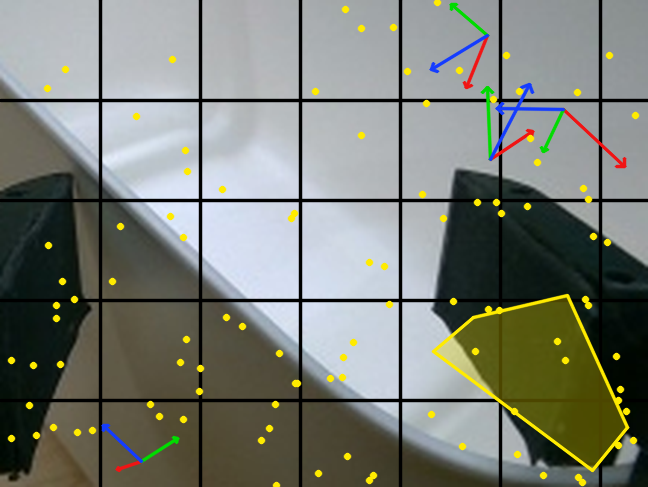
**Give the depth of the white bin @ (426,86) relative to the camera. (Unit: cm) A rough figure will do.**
28 cm

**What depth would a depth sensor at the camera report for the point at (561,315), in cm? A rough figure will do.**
8 cm

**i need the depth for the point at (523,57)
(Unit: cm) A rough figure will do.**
26 cm

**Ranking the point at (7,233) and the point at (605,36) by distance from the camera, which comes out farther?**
The point at (605,36)

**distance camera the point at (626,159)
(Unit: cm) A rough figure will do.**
24 cm

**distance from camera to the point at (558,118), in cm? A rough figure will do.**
25 cm

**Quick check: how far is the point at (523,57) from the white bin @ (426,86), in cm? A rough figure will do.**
4 cm

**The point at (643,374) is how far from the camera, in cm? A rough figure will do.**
8 cm

